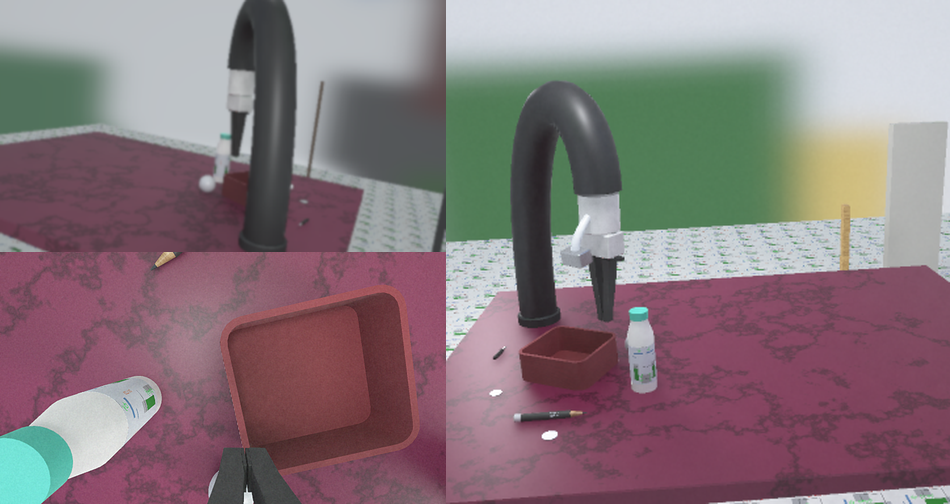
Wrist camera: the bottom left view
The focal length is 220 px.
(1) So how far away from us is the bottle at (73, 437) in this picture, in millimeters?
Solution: 100 mm
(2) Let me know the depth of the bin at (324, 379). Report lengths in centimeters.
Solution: 21.5 cm
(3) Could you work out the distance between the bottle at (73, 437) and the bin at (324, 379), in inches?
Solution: 7.9 in
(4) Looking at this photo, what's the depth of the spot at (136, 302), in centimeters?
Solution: 20.6 cm
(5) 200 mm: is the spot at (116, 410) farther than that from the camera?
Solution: no
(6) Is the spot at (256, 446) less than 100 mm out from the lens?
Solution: no
